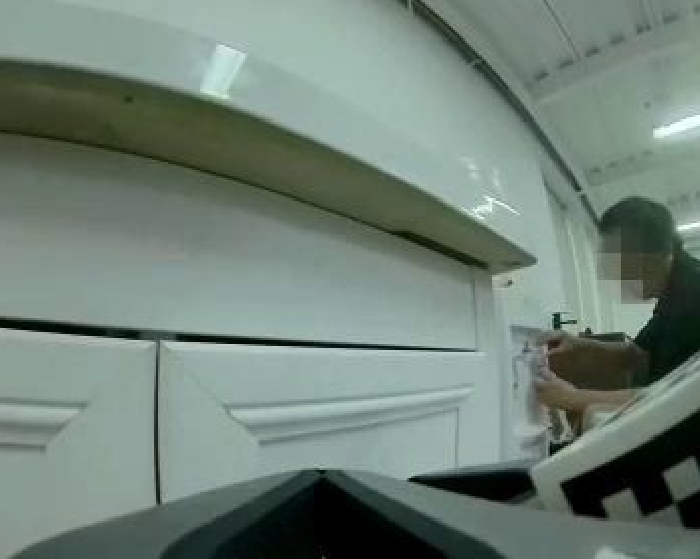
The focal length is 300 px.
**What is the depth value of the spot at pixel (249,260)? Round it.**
17 centimeters

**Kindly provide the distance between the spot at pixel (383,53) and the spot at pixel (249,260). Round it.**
153 centimeters

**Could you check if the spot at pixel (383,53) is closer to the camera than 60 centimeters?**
no

